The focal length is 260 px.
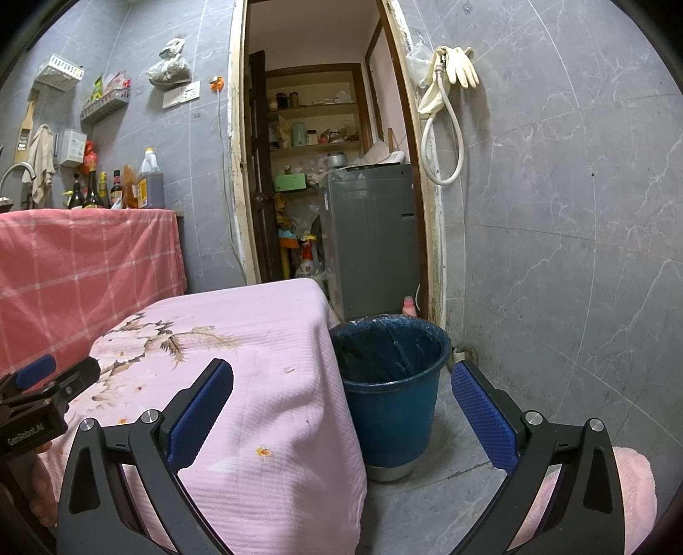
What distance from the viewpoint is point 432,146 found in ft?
2.791

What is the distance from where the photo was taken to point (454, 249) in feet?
3.126

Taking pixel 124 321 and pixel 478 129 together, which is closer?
pixel 124 321

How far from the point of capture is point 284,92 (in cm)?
186.3

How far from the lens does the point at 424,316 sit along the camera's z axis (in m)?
1.128

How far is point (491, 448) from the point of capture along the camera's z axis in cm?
6.4

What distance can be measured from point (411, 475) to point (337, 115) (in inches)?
97.72

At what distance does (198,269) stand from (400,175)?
105.3 cm

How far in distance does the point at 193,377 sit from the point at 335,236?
1098 mm

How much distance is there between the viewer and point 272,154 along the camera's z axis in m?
1.885

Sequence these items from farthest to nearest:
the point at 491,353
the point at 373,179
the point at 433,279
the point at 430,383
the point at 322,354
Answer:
the point at 373,179, the point at 433,279, the point at 491,353, the point at 430,383, the point at 322,354

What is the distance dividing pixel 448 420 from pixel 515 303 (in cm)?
42.5

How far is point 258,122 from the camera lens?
4.923ft

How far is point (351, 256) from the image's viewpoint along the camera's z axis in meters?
1.307

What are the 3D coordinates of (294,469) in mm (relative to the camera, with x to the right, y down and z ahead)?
(-36, 151, 174)

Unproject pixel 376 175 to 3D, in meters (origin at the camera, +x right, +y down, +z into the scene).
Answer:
(0.188, -0.551, 1.234)

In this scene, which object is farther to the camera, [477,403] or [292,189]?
[292,189]

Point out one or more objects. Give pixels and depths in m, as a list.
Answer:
- small pale scrap [290,369]: 0.289 m
- blue bucket [391,387]: 0.372 m
